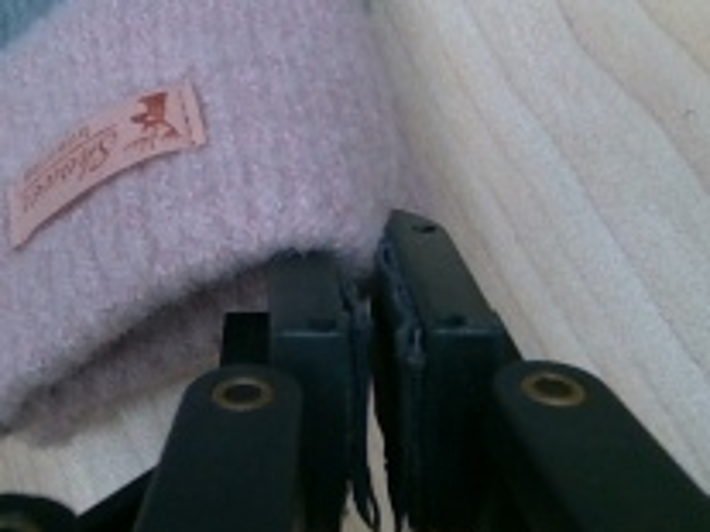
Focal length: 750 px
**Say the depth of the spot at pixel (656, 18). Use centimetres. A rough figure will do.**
approx. 14 cm

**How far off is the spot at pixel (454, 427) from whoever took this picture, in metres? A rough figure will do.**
approx. 0.07 m

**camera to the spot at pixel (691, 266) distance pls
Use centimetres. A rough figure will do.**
approx. 14 cm

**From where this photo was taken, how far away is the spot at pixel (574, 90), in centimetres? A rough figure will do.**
approx. 14 cm

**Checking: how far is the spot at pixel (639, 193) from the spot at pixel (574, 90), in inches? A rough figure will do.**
approx. 1 in

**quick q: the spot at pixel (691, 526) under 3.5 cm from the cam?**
nope

